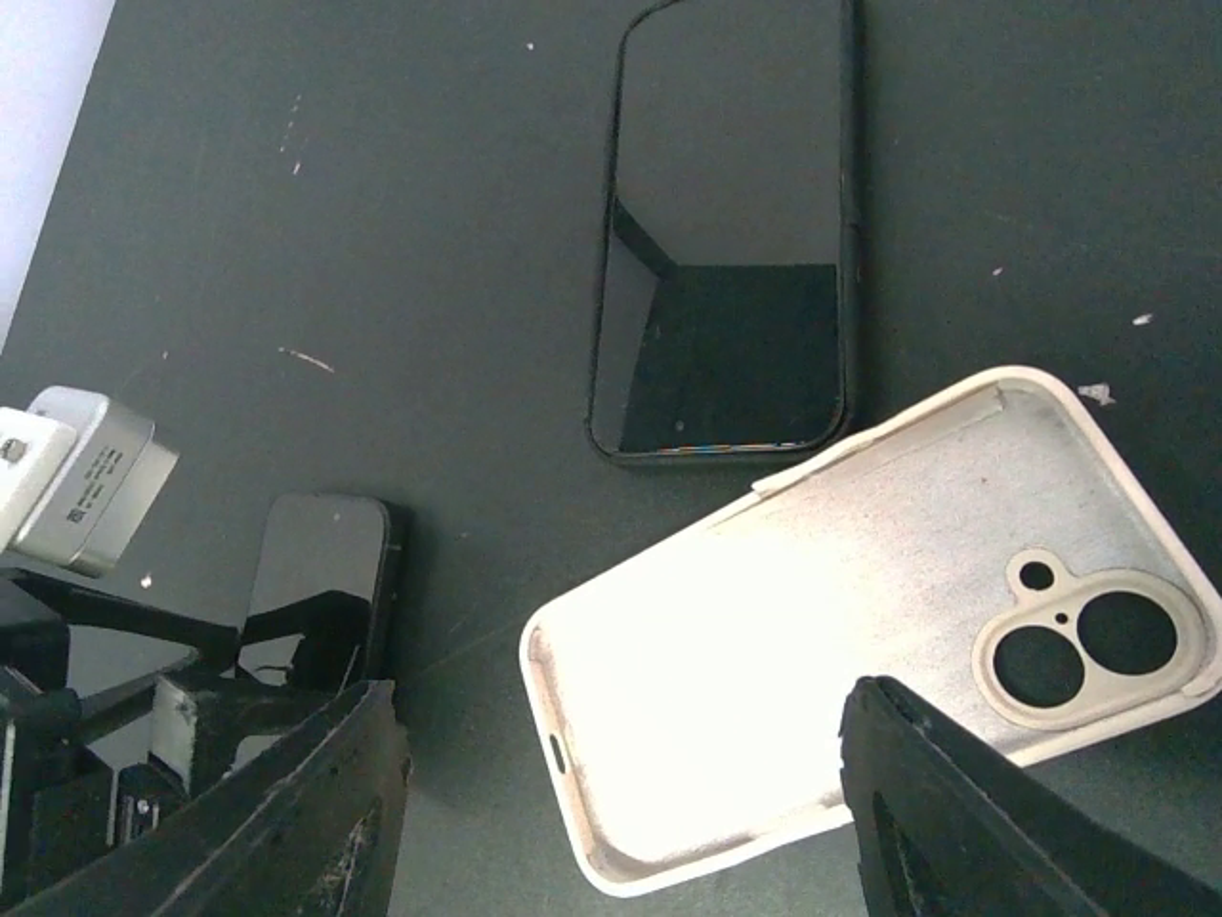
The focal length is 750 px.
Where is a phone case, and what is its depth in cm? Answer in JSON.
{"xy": [690, 677], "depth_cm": 19.4}
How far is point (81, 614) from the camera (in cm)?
24.4
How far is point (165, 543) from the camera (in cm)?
33.4
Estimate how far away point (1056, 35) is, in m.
0.181
